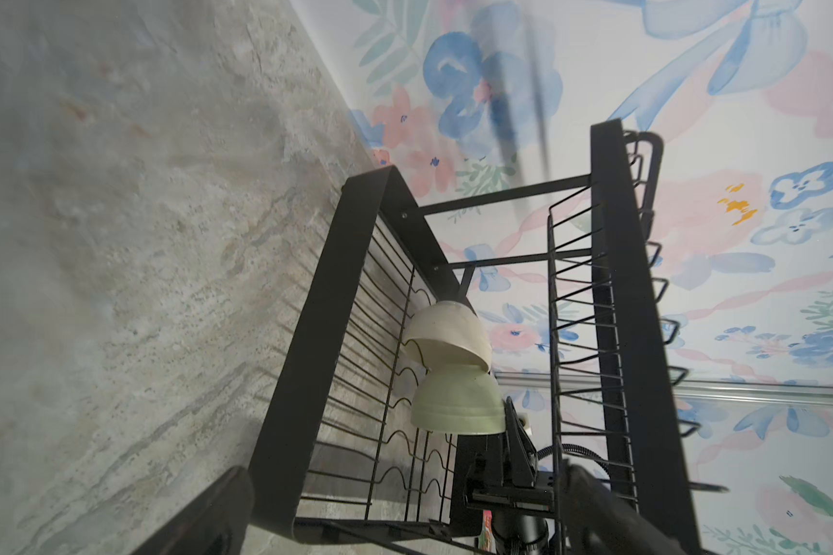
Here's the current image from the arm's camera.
- The green bowl located at (x=453, y=401) is fixed in place; which horizontal direction should the rack located at (x=302, y=350) be shifted to reach it?
= right
- Alignment check: must the cream bowl located at (x=445, y=330) move left or right in the picture to be in line with the fixed gripper?
= left
- Okay, so there's the rack located at (x=302, y=350). Is the cream bowl located at (x=445, y=330) closer to the camera than that, or farther?
= farther
